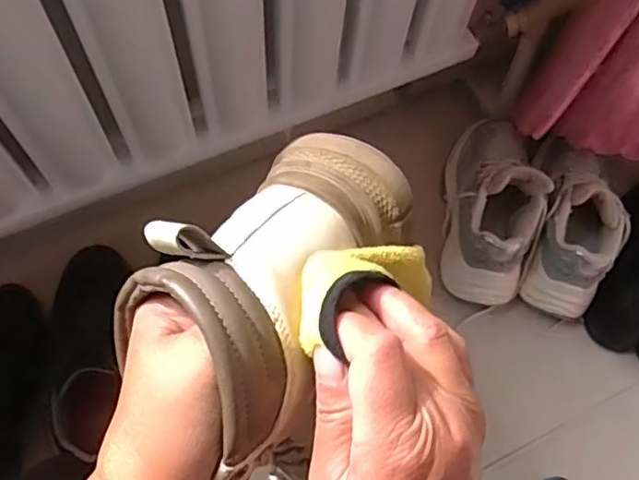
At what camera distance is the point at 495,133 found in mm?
817

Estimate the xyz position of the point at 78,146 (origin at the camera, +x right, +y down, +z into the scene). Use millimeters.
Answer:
(-223, -87, 573)

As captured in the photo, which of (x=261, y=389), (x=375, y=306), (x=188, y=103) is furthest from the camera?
(x=188, y=103)

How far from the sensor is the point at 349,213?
0.29 metres

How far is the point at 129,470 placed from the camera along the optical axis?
229 millimetres

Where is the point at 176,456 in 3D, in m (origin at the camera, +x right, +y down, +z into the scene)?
(-0.052, 0.079, 0.226)

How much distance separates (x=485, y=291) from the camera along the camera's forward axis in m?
0.76

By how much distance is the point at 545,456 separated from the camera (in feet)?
2.52

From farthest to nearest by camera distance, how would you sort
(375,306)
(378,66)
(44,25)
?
(378,66)
(44,25)
(375,306)

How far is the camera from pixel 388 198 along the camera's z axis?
300 mm

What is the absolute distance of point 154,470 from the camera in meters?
0.23

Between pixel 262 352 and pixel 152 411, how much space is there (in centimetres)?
4.6

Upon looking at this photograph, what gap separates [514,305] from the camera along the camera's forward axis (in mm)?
807

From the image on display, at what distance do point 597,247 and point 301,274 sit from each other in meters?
0.62

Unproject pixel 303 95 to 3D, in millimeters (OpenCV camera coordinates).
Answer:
(-17, -154, 662)

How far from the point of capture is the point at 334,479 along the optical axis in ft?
0.78

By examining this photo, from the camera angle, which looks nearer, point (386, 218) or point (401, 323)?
point (401, 323)

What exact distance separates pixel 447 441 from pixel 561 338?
63.5cm

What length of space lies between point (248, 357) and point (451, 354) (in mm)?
82

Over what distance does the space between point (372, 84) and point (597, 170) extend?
0.33 m

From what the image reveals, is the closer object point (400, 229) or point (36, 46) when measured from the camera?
point (400, 229)

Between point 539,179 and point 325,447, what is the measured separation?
579 mm

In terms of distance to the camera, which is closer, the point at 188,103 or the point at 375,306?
the point at 375,306
